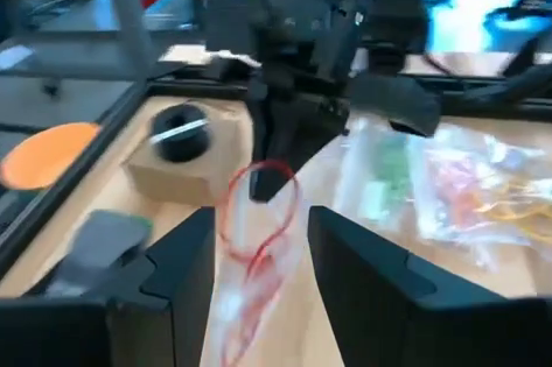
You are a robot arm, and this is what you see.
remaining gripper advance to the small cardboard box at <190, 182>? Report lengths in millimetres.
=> 284 millimetres.
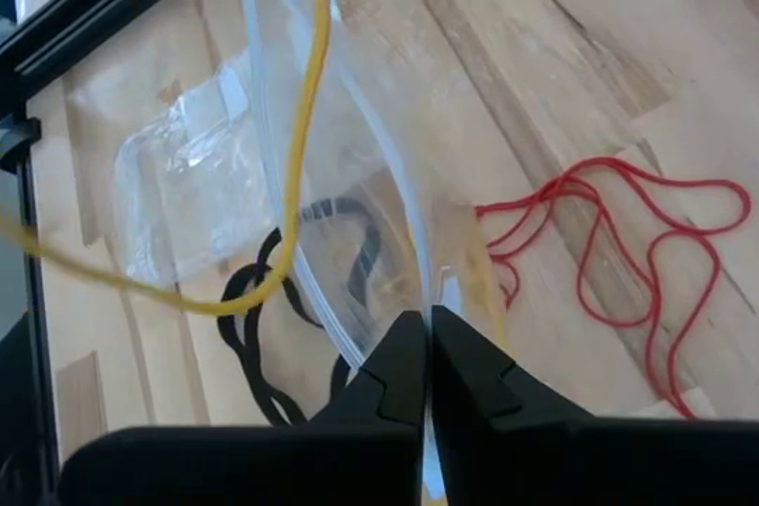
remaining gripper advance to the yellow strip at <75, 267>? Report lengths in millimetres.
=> 252 millimetres.
